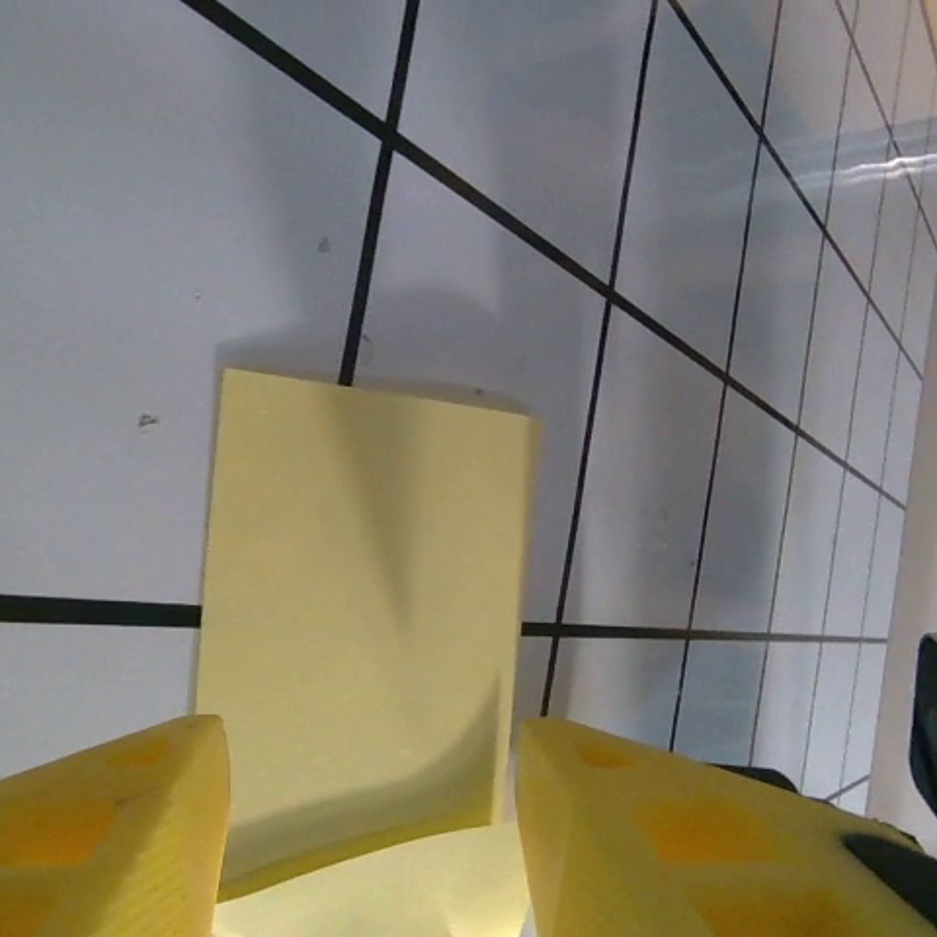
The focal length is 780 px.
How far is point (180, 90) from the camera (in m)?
0.12
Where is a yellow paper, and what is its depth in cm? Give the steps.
Pixel: (371, 508)
Edges: (339, 860), (380, 393)
Size in the image = √((380 - 339)² + (860 - 393)²) = 469 px
Real size ≈ 9.9 cm
Distance = focal length × real size / size in the image = 780 × 9.9 / 469 = 16.5 cm
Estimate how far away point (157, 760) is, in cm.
7.8
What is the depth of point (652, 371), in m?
0.25
